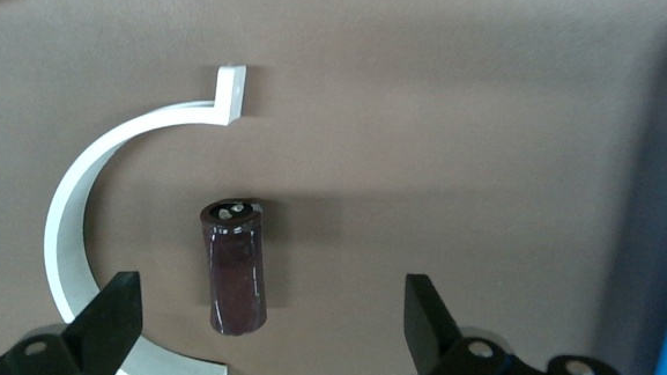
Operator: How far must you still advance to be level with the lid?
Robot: Lid not visible
Operator: In which lateral direction, left or right, does the electrolytic capacitor seen at (235, 269) sit relative to the gripper?
Robot: Left
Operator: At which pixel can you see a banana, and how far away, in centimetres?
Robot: No banana in view
